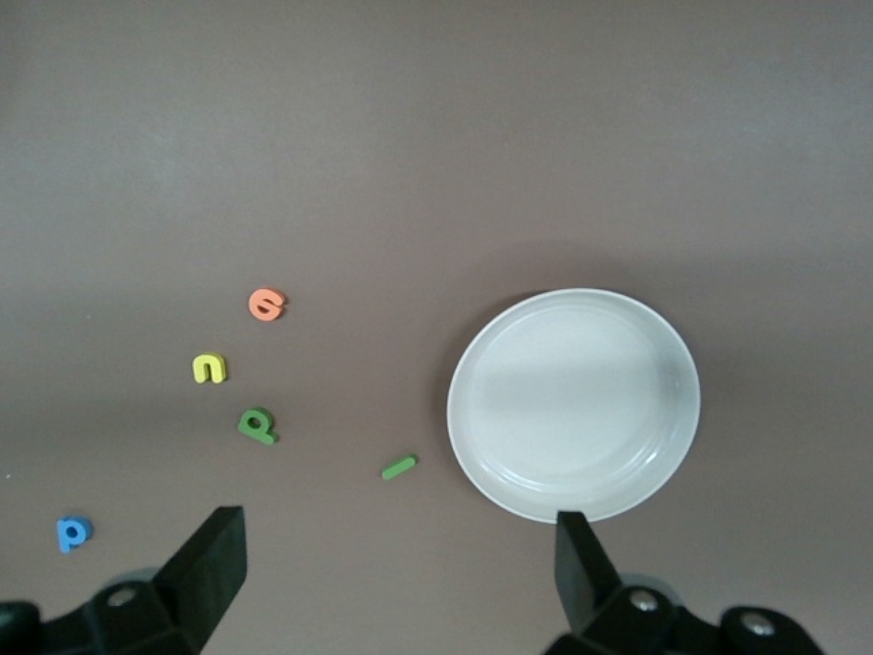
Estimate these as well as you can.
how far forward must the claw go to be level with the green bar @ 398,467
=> ~27.7 cm
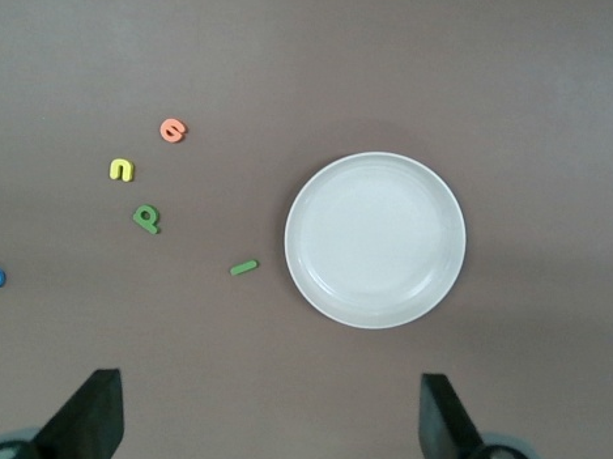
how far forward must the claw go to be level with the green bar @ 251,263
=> ~41.6 cm
